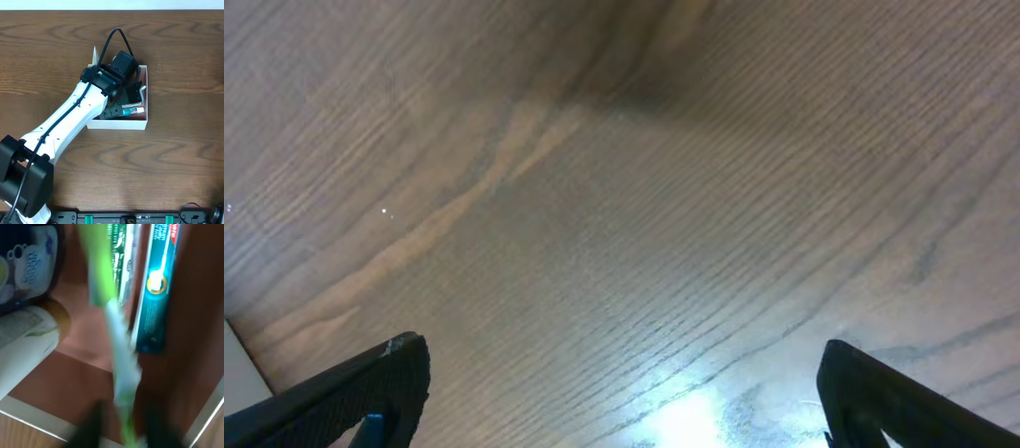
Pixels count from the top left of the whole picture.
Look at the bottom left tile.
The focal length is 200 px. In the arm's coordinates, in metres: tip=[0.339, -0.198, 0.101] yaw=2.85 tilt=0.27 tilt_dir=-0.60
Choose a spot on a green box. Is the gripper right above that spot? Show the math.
Green box: at (122, 254)
Going straight down, the gripper lands at: (144, 336)
Gap right in the picture ≈ -0.015 m
Gap up in the picture ≈ 0.068 m
Picture right, in the arm's axes = (cos(yaw), sin(yaw)) = (cos(2.85), sin(2.85)) = (-0.958, 0.287)
Picture up, in the arm's axes = (-sin(yaw), cos(yaw)) = (-0.287, -0.958)
Move = gap right × picture right + gap up × picture up = -0.015 × (-0.958, 0.287) + 0.068 × (-0.287, -0.958) = (-0.005, -0.069) m
Target = tip + move = (0.339, -0.198) + (-0.005, -0.069) = (0.334, -0.267) m
Length of the move = √((-0.005)² + (-0.069)²) = 0.069 m
Lined up (within 0.02 m)? 0.069 ≥ 0.02, so no
